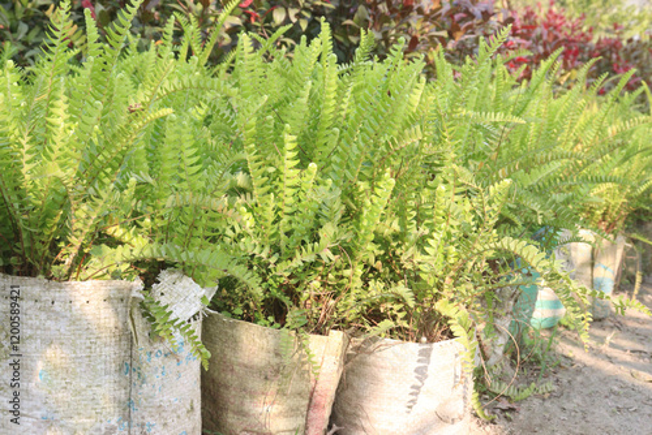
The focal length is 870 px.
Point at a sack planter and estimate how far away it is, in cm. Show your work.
Position in the image: (596, 267)
Opposite edges: (592, 232), (601, 318)
Apparent size = sqrt((601 - 592)^2 + (318 - 232)^2) = 86 px
Real size: about 29.0 cm
Depth = focal length * real size / apparent size = 870 * 29.0 / 86 = 293.4 cm
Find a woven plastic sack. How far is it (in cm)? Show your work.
Position in the image: (605, 274)
Opposite edges: (597, 319), (618, 236)
Apparent size = sqrt((618 - 597)^2 + (319 - 236)^2) = 86 px
Real size: about 29.0 cm
Depth = focal length * real size / apparent size = 870 * 29.0 / 86 = 293.4 cm
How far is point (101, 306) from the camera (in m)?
1.66
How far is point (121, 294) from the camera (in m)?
1.66
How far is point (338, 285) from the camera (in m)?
1.86
